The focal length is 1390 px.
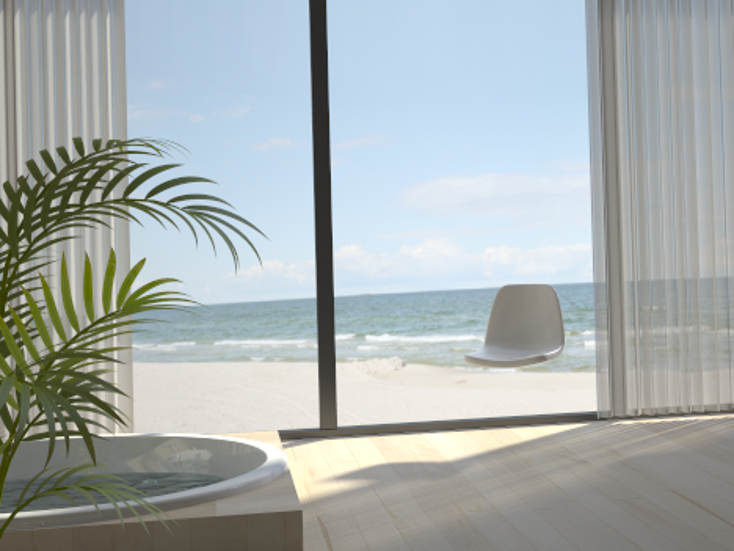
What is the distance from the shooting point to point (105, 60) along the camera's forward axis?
6109 millimetres

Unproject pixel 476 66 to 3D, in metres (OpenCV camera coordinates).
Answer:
(1.31, -2.52, 16.62)

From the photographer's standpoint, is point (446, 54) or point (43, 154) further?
point (446, 54)

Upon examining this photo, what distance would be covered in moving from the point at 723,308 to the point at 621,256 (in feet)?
1.80

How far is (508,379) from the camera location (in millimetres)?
16742

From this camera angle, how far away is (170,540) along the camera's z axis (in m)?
4.16

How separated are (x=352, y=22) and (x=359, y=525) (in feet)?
41.5

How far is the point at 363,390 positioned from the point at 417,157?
2.85m

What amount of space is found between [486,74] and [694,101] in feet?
33.9

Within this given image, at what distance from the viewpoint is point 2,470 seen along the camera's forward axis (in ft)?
8.78

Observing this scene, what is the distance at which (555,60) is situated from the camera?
54.2ft

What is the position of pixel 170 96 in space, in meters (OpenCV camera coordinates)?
(-2.27, -2.08, 16.35)

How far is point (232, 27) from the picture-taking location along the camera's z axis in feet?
54.0

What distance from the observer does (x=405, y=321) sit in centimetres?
1675

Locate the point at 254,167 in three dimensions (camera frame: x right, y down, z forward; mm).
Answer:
(-1309, -1282, 16555)

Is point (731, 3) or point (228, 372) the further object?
point (228, 372)

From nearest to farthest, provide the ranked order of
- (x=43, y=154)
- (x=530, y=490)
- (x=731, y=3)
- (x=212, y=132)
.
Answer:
(x=43, y=154) < (x=530, y=490) < (x=731, y=3) < (x=212, y=132)

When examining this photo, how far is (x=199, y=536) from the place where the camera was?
4.17 m

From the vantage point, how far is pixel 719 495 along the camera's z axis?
15.5 feet

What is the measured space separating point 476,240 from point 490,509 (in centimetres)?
1211

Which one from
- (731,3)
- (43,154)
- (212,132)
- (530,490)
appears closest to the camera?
(43,154)

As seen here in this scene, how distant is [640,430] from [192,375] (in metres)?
10.8
